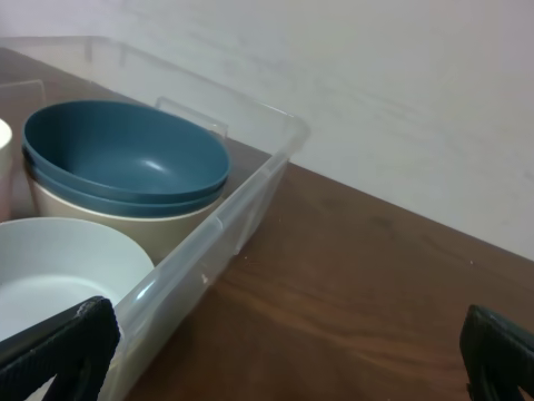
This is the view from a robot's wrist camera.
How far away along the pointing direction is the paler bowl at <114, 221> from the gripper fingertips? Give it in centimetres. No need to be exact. 16 cm
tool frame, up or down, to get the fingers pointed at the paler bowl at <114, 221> down
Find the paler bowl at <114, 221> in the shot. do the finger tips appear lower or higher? lower
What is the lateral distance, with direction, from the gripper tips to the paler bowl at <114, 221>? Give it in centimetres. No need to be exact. left: 12 cm
